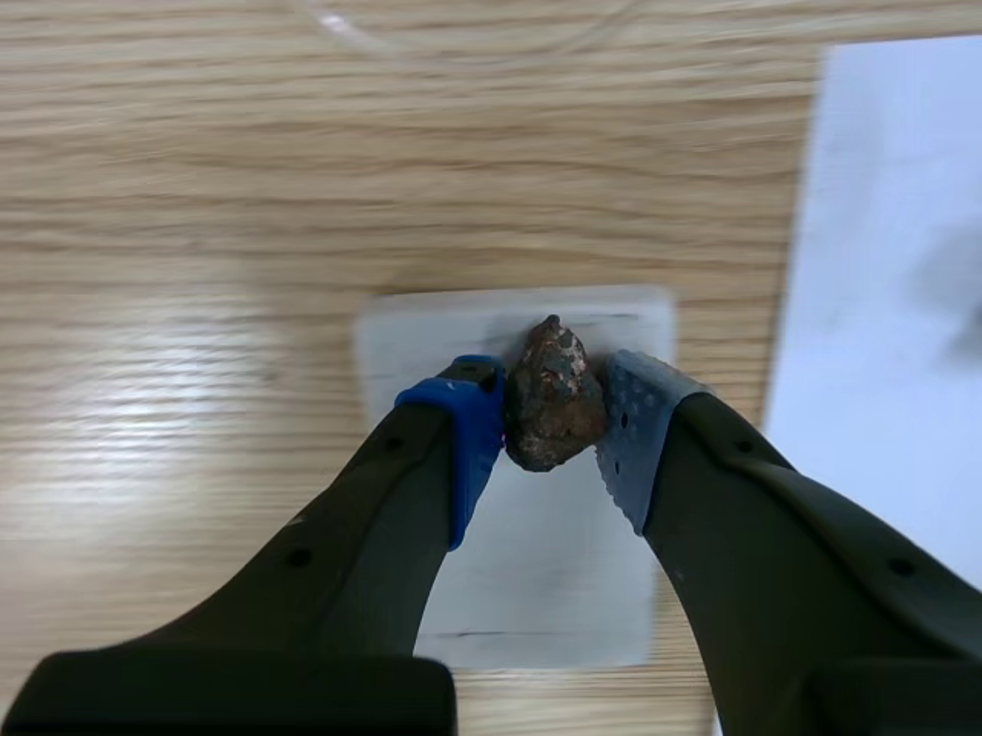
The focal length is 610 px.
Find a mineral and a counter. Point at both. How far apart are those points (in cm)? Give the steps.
Mineral: at (553, 393), depth ≈ 11.9 cm
Counter: at (184, 307), depth ≈ 12.4 cm
Offset in the image plane ≈ 7.7 cm
Depth offset = 12.4 - 11.9 = 0.5 cm
Straight-line distance = √(offset in the image plane² + depth offset²) = √(7.7² + 0.5²) = 7.7 cm
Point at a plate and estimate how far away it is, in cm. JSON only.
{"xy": [530, 591], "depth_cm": 13.8}
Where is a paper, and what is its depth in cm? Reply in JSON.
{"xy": [907, 307], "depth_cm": 11.9}
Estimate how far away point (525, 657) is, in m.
0.150
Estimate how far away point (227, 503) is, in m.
0.148
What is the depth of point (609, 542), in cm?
13.1
